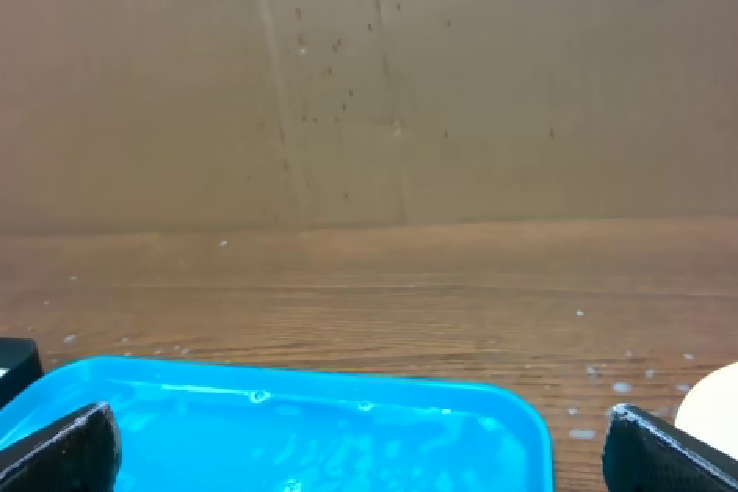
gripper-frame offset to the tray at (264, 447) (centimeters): 6 to the left / 19 down / 18 forward
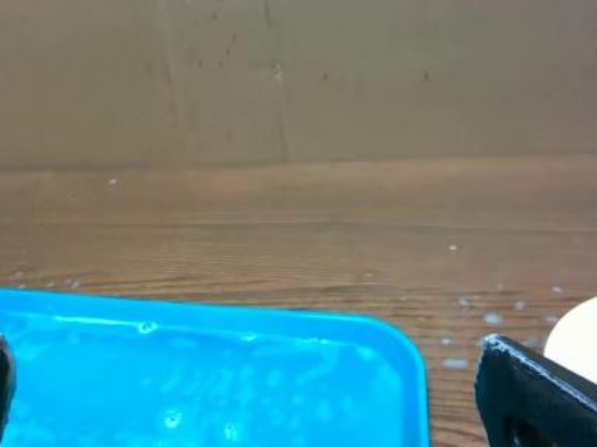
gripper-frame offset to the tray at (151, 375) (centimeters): 6 to the left / 19 down / 18 forward
